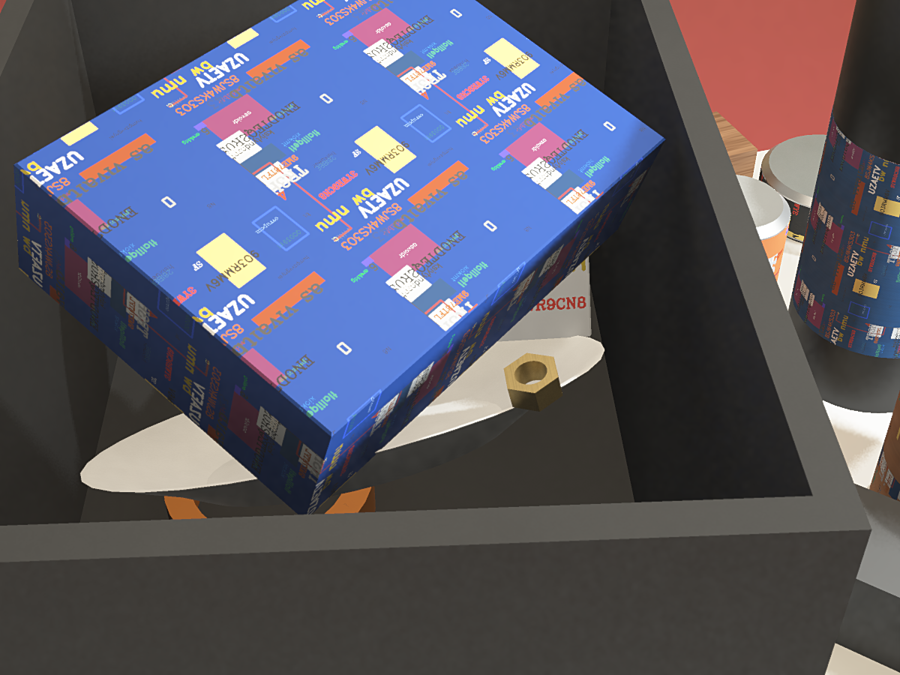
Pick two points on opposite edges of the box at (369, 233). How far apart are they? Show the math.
True span: about 15.2 cm
Endpoints: (203, 54), (482, 355)
Span in the image = sqrt((482 - 203)^2 + (355 - 54)^2) = 410 px
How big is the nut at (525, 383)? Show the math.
True span: about 1.9 cm
Endpoints: (507, 388), (558, 376)
Span in the image = sqrt((558 - 507)^2 + (388 - 376)^2) = 52 px
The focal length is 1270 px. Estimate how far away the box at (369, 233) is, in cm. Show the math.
Distance = focal length * true span / span in the image = 1270 * 15.2 / 410 = 47.1 cm
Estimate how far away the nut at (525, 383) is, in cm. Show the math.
Distance = focal length * true span / span in the image = 1270 * 1.9 / 52 = 46.4 cm
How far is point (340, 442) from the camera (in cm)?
40.3
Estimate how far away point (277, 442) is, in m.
0.41
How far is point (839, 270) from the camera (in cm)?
64.4
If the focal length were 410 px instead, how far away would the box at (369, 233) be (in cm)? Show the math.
Distance = focal length * true span / span in the image = 410 * 15.2 / 410 = 15.2 cm
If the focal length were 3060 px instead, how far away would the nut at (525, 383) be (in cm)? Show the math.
Distance = focal length * true span / span in the image = 3060 * 1.9 / 52 = 111.8 cm
